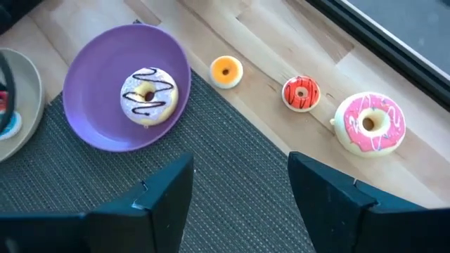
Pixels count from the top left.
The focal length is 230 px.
Cropping slivers off the image's upper edge, which object is lost sooner, the white-iced donut seen at [148, 109] or the small orange donut seen at [226, 69]? Return JSON. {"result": "the small orange donut"}
If the white-iced donut seen at [148, 109] were shoved sideways into the small orange donut seen at [226, 69], which side of the white-iced donut seen at [148, 109] would take the hit, right or left, as the camera sees it? Return JSON. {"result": "right"}
Would a robot be mistaken if it reported that the small orange donut seen at [226, 69] appears right of the white-iced donut seen at [148, 109] in the camera image? Return JSON. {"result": "no"}
